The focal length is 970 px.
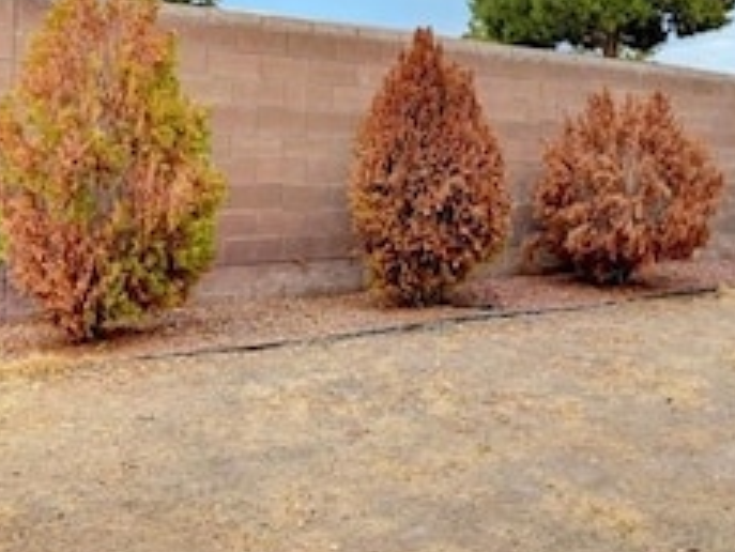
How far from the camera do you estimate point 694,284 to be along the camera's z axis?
8622mm

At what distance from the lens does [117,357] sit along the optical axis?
6029 mm

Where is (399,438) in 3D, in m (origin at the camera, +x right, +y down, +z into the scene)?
(0.17, 0.70, 4.46)

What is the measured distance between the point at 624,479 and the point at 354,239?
4.50m

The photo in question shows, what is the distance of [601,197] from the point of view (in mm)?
8113

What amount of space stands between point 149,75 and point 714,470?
163 inches

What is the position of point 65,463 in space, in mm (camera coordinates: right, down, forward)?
(-1124, 701, 4226)

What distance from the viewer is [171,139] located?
627 centimetres

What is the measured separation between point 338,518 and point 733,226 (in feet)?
26.8

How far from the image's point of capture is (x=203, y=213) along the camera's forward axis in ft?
20.9

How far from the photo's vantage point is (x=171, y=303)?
640 centimetres

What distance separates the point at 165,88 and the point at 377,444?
3.02m

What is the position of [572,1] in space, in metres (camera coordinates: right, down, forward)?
(3.68, -4.94, 16.64)

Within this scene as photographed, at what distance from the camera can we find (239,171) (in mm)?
7428

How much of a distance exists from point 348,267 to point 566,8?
34.8 feet

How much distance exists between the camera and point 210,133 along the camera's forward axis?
6902 millimetres

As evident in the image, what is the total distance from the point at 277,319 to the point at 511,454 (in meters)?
3.15

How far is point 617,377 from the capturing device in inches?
216
